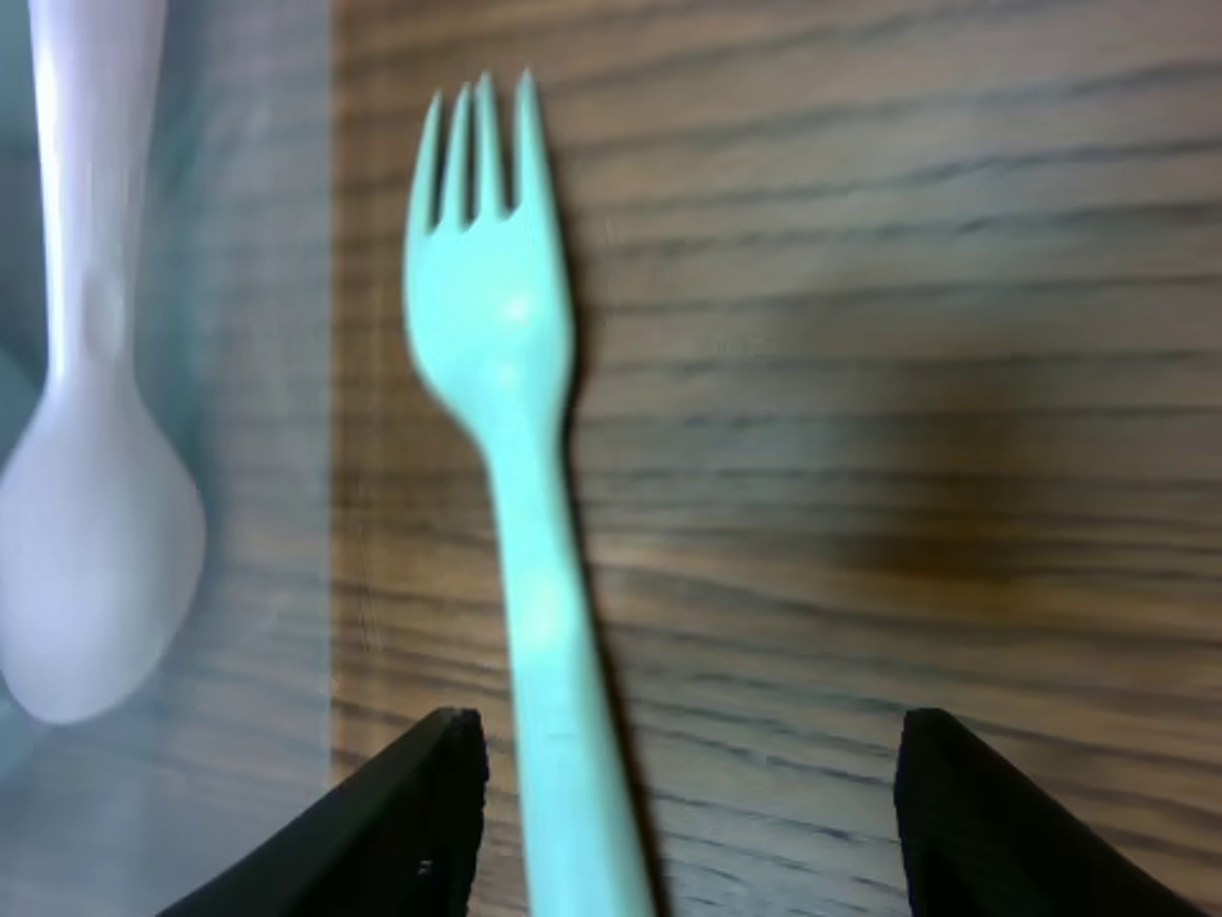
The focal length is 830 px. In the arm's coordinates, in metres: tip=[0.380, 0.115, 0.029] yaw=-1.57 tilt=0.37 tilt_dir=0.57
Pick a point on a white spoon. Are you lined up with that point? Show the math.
White spoon: at (92, 531)
Spot straight below the gripper: (726, 649)
Error right in the picture ≈ -0.115 m
Error up in the picture ≈ 0.014 m
Picture right, in the arm's axes = (cos(yaw), sin(yaw)) = (cos(-1.57), sin(-1.57)) = (0.001, -1.000)
Picture up, in the arm's axes = (-sin(yaw), cos(yaw)) = (1.000, 0.001)
Move = error right × picture right + error up × picture up = -0.115 × (0.001, -1.000) + 0.014 × (1.000, 0.001) = (0.014, 0.115) m
Goal = tip + move = (0.380, 0.115) + (0.014, 0.115) = (0.394, 0.230) m
Length of the move = √(0.014² + 0.115²) = 0.116 m
Lined up (within 0.02 m)? 0.116 ≥ 0.02, so no
